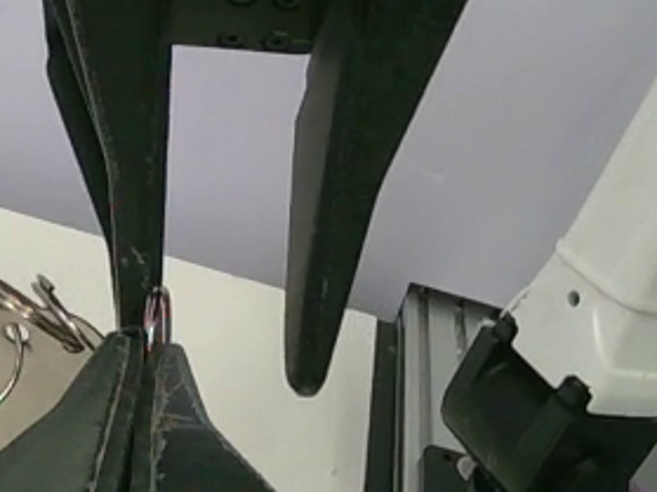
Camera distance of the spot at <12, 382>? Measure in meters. approx. 0.148 meters
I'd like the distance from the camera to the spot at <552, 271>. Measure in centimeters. approx. 43.0 centimeters
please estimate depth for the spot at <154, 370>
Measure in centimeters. approx. 12.4 centimeters
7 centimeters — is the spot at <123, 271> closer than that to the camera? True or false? false
